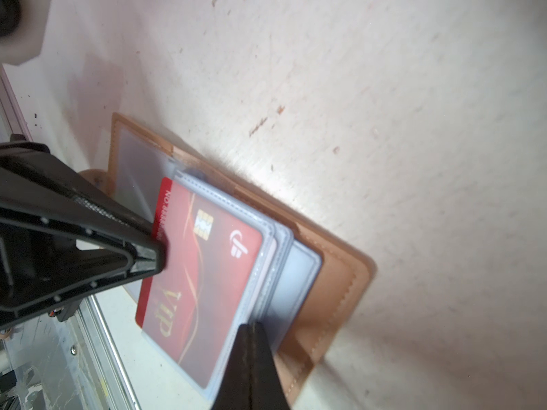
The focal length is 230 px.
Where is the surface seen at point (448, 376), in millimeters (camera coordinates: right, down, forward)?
(51, 47, 73)

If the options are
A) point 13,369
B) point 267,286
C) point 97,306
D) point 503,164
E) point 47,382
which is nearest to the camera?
point 503,164

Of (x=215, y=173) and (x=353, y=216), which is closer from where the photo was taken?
(x=353, y=216)

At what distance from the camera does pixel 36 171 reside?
9.6 cm

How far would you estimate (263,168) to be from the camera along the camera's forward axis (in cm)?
9.2

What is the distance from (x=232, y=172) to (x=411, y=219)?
67mm

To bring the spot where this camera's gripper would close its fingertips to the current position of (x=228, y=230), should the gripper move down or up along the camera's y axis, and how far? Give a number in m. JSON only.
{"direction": "up", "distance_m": 0.041}

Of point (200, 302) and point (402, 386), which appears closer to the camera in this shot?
point (402, 386)

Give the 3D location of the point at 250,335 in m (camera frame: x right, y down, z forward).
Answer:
(-0.009, 0.044, 0.083)

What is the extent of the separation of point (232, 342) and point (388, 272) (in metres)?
0.07

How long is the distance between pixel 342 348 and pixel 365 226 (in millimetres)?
44

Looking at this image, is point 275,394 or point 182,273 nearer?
point 275,394

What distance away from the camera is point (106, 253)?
11.2 centimetres

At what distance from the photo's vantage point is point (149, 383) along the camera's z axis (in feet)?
0.54

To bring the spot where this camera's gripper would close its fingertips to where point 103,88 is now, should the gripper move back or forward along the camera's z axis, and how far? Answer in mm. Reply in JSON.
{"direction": "forward", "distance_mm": 50}

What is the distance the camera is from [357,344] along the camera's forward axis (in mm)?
84

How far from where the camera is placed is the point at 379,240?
0.249 ft

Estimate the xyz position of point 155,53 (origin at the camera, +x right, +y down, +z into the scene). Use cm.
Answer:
(-6.2, -7.4, 11.4)

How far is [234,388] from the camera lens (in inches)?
2.42

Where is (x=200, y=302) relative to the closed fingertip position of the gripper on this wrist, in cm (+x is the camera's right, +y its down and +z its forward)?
(-2.3, -0.9, 0.7)

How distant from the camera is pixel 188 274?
102 millimetres

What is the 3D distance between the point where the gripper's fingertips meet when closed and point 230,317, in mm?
10

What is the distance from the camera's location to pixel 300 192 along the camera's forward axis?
0.283 ft

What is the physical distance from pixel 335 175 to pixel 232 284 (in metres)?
0.06

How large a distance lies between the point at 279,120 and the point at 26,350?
564 millimetres

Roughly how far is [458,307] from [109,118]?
0.641 ft

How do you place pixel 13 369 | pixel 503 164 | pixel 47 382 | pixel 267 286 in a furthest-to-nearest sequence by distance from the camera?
1. pixel 13 369
2. pixel 47 382
3. pixel 267 286
4. pixel 503 164
